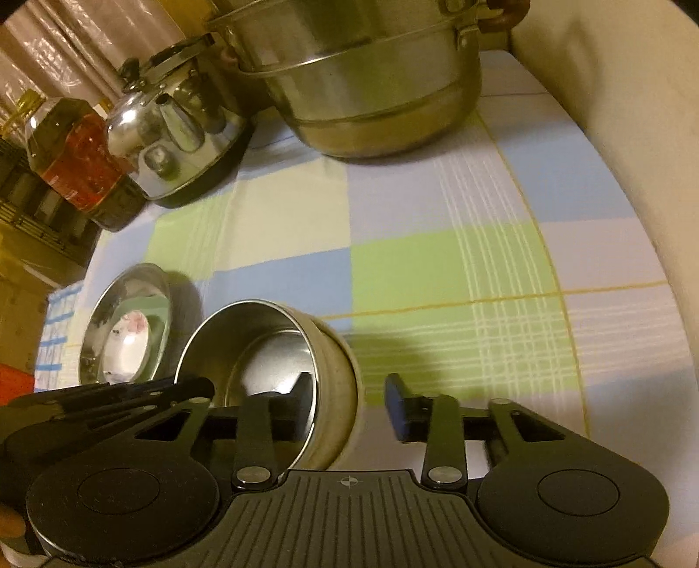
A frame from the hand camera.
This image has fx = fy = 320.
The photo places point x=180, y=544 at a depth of 3.5 centimetres.
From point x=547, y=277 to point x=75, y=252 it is 243.6 centimetres.
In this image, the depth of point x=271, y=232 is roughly 35.9 centimetres.
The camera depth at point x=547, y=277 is 23.3 centimetres.
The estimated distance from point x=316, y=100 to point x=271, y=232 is 15.5 centimetres.
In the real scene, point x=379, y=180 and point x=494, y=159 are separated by 12.7 centimetres, point to point.
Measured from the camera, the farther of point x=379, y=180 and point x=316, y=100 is point x=379, y=180.
